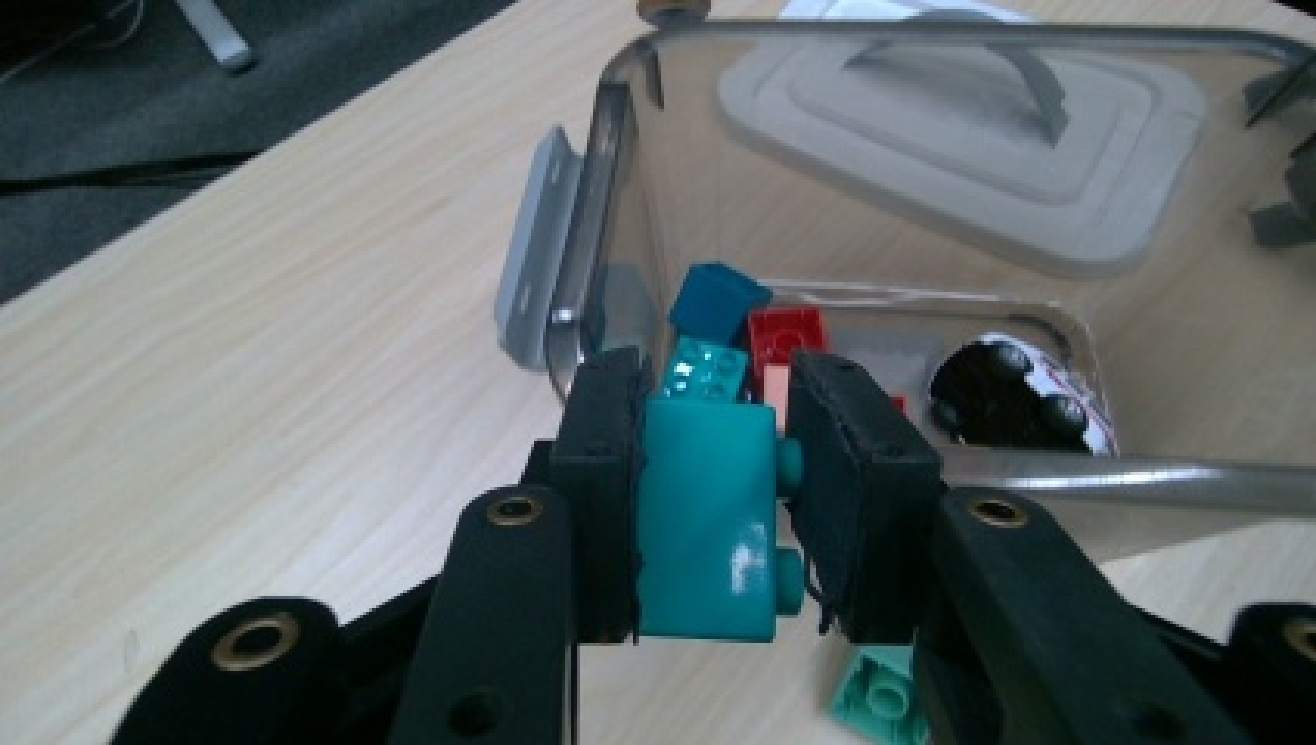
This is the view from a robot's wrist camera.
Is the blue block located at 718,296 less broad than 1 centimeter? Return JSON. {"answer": false}
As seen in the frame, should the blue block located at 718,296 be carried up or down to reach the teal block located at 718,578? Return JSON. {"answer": "down"}
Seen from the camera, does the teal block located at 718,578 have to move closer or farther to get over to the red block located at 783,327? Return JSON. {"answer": "farther"}
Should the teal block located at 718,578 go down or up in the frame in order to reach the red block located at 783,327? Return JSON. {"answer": "up"}
